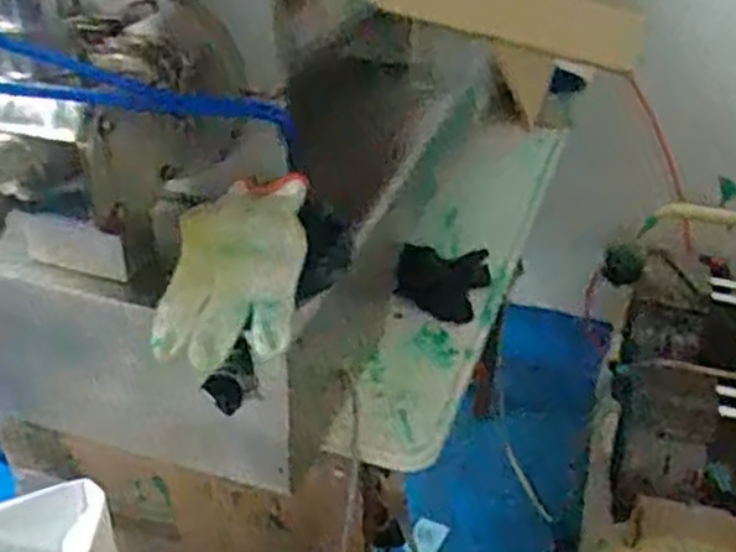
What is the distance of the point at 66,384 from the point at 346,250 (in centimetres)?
24.6

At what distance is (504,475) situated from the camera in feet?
5.399

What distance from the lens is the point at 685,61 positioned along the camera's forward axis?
161.5 centimetres

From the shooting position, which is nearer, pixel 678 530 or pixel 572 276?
pixel 678 530

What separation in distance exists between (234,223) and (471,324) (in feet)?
0.998

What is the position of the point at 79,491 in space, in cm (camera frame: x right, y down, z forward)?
(-21.1, 15.8, 65.0)

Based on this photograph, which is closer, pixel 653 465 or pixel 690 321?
pixel 653 465

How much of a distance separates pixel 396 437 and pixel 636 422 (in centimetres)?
55.2

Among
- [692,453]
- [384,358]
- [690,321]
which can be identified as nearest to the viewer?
[384,358]

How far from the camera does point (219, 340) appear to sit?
570 mm

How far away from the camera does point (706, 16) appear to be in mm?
1560

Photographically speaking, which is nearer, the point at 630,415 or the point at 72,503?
the point at 72,503

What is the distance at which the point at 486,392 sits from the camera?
1.689 m

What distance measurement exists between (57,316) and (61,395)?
3.40 inches

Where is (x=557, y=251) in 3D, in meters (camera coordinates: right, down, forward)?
(0.334, -0.043, 1.559)

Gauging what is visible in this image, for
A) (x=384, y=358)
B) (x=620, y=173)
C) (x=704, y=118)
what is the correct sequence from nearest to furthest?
(x=384, y=358)
(x=620, y=173)
(x=704, y=118)

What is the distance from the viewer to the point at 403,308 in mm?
837

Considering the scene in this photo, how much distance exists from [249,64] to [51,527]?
367mm

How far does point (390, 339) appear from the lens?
2.628ft

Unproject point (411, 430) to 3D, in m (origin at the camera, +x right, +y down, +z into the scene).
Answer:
(0.035, 0.123, 0.709)

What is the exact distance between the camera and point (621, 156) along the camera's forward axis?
1.445 m

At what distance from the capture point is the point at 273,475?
0.652 m

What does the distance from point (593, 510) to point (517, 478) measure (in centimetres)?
33.7
